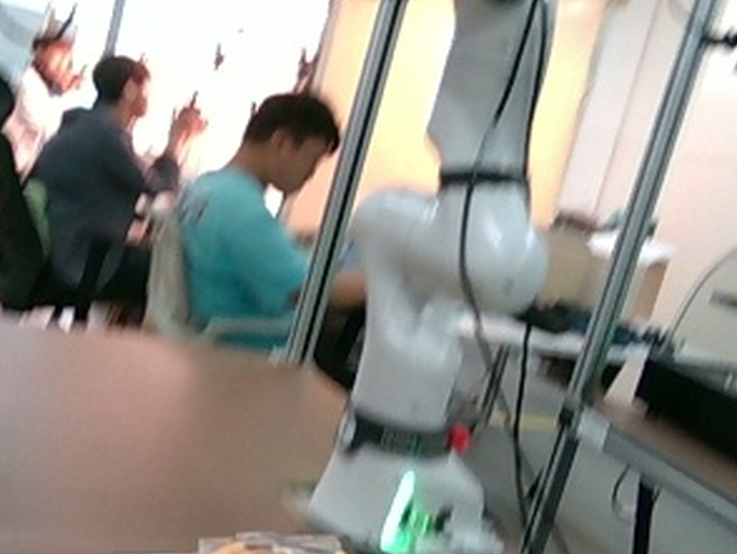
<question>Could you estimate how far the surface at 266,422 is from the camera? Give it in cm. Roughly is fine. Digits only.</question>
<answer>142</answer>
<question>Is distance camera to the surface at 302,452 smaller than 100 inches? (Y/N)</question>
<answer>Y</answer>
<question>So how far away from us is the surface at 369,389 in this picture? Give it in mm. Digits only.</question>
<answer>1092</answer>
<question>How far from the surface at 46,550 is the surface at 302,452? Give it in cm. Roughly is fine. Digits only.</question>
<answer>51</answer>
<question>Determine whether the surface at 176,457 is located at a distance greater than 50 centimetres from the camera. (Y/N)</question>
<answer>Y</answer>
